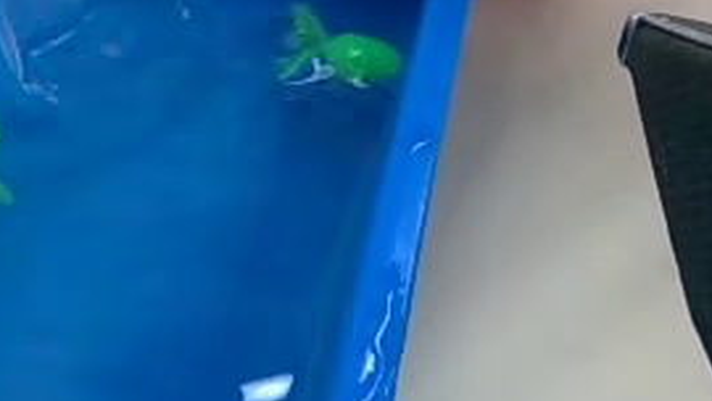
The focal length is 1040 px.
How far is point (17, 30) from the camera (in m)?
0.311
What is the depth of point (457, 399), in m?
0.244
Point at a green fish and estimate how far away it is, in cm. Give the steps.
Pixel: (352, 59)
Edge pixels: (298, 43), (395, 50)
Size in pixels = sqrt((395 - 298)^2 + (50 - 43)^2) = 97 px
Physical size ≈ 3.0 cm
Depth = focal length * physical size / size in pixels = 1040 * 3.0 / 97 = 32.2 cm
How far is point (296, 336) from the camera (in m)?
0.249
